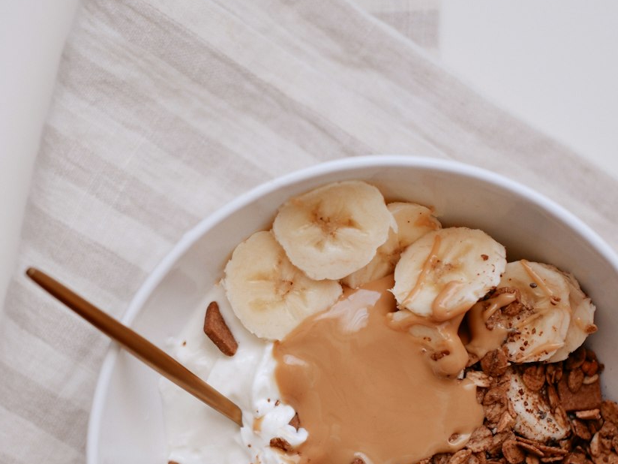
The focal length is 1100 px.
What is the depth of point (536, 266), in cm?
31.6
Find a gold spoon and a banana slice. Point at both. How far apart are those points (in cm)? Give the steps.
Gold spoon: at (137, 347), depth ≈ 28.7 cm
Banana slice: at (334, 227), depth ≈ 31.4 cm
Offset across the image ≈ 6.2 cm
Depth offset = 31.4 − 28.7 = 2.7 cm
Distance = √(offset across the image² + depth offset²) = √(6.2² + 2.7²) = 6.8 cm
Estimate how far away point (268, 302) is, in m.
0.32
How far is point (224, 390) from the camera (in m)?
0.32
